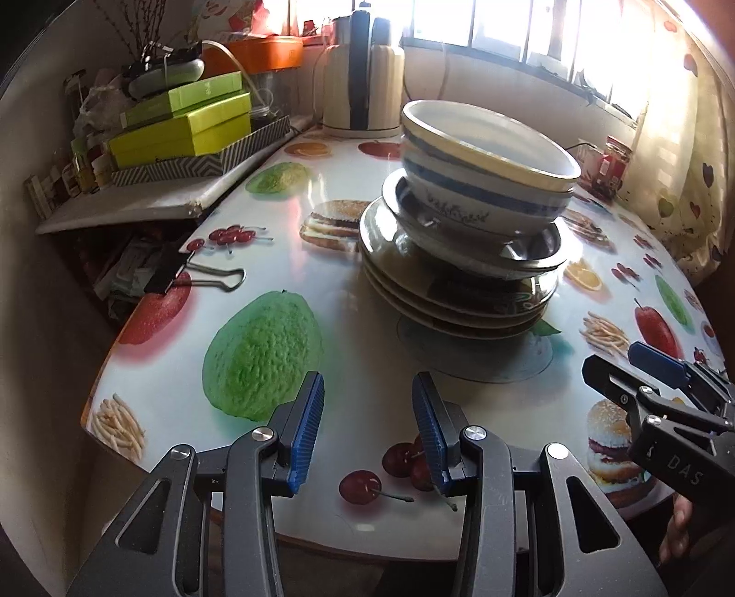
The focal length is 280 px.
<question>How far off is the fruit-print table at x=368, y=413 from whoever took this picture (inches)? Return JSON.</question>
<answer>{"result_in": 5.4}</answer>
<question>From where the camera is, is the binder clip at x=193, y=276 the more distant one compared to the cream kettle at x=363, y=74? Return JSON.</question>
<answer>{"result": false}</answer>
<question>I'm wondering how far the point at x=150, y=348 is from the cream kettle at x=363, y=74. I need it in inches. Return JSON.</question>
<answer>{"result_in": 18.1}</answer>
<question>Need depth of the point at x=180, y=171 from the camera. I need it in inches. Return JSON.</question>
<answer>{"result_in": 12.9}</answer>
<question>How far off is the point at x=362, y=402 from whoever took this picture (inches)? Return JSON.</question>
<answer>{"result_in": 5.6}</answer>
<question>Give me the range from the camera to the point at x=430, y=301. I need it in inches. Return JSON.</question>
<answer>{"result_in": 5.7}</answer>
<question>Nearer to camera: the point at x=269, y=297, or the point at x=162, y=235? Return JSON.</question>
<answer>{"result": "point at x=269, y=297"}</answer>
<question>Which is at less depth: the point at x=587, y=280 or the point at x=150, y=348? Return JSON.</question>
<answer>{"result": "point at x=150, y=348"}</answer>
